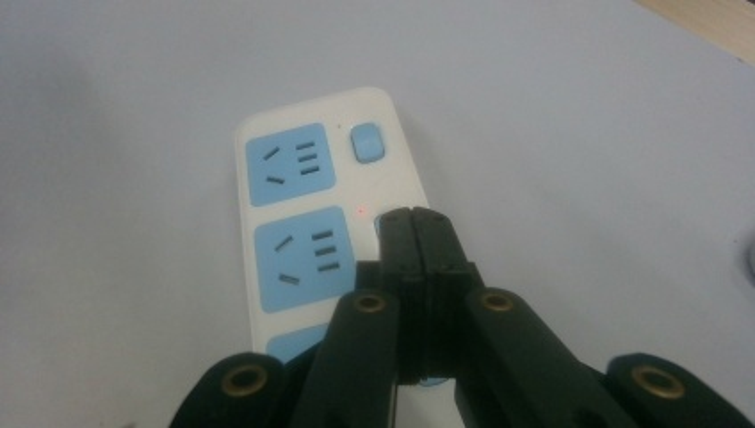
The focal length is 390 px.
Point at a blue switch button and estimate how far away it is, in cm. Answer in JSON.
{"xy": [365, 132], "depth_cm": 16.0}
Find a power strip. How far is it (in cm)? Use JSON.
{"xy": [323, 156], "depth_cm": 15.7}
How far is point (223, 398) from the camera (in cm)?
5.3
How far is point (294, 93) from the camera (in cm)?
21.3
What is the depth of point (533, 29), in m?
0.232
